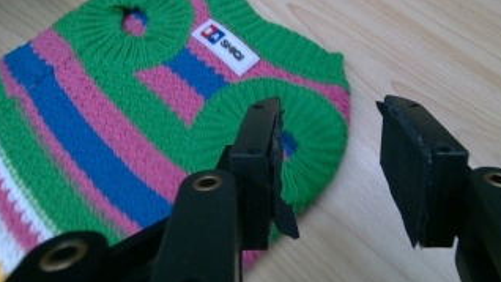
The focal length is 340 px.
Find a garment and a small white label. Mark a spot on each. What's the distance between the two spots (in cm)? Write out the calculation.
Garment: at (111, 104), depth ≈ 16.3 cm
Small white label: at (211, 33), depth ≈ 17.9 cm
Gap across the image ≈ 5.7 cm
Depth gap = 17.9 - 16.3 = 1.6 cm
Total distance = √(gap across the image² + depth gap²) = √(5.7² + 1.6²) = 5.9 cm
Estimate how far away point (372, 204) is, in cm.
14.8
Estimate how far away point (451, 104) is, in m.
0.172
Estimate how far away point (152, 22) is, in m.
0.186
